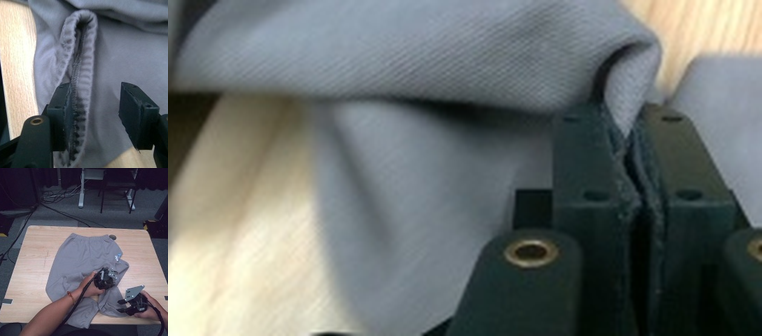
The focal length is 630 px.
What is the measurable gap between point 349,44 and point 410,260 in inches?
1.43

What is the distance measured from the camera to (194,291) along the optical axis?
0.359 feet

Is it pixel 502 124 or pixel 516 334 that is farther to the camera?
pixel 502 124

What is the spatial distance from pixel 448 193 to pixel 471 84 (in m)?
0.018

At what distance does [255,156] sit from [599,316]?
6.7 cm

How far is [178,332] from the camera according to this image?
10.8 cm

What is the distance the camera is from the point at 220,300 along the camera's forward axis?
4.41 inches

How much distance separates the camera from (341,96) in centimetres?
10.7

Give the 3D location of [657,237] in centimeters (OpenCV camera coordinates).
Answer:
(2.5, 0.9, 7.9)

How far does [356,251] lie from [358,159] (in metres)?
0.015

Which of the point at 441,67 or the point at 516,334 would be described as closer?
the point at 516,334

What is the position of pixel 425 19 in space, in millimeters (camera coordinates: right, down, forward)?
(-6, -25, 106)

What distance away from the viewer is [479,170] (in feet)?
0.348

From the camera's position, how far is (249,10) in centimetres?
11.2

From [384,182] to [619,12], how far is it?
0.049m

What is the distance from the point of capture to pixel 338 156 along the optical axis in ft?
0.356

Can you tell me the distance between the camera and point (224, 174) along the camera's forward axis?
0.115 meters

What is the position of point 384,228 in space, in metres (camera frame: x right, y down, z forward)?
(-0.012, 0.009, 0.101)

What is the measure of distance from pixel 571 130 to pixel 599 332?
0.110 feet

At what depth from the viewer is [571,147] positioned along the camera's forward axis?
0.095 meters
